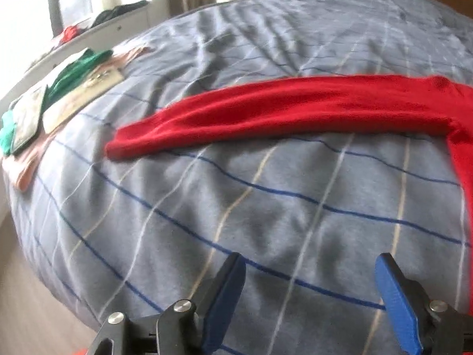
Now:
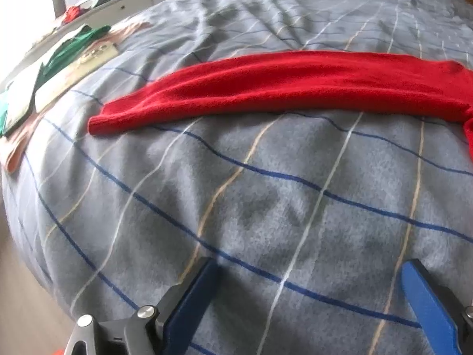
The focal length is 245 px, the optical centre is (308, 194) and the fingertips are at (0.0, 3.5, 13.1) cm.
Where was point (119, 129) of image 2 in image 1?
[136, 154]
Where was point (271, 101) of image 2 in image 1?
[274, 128]
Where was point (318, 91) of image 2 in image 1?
[315, 117]
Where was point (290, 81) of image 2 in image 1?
[289, 108]
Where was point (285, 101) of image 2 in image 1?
[285, 127]
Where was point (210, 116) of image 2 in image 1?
[220, 142]
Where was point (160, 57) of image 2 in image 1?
[166, 84]
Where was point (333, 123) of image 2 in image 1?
[328, 145]
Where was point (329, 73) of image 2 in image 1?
[323, 99]
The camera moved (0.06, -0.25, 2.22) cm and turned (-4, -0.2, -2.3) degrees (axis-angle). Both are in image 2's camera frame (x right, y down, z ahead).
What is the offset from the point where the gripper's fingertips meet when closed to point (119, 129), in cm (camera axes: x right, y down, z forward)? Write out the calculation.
In image 1: (136, 154)
Lens distortion: too large to triangulate
Estimated depth ~ 13.3 cm
Right of the camera ~ -13.7 cm
Down from the camera ~ -4.6 cm
From the fingertips = (right, down, depth) - fingertips = (-13.7, -4.6, 13.3) - (0.0, 3.5, 13.1) = (-13.7, -8.1, 0.2) cm
Between the fingers? no
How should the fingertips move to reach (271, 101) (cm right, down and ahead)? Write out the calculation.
In image 1: (274, 128)
Lens distortion: small
With the camera's turn undone = (274, 128) rotated by (4, 0.2, 2.3) degrees = (277, 108)
Shift in y = 108 - 101 = 7 px, too small to triangulate
Estimated depth ~ 15.0 cm
Right of the camera ~ -2.4 cm
Down from the camera ~ -6.0 cm
From the fingertips = (right, down, depth) - fingertips = (-2.4, -6.0, 15.0) - (0.0, 3.5, 13.1) = (-2.4, -9.5, 1.9) cm
Between the fingers? no
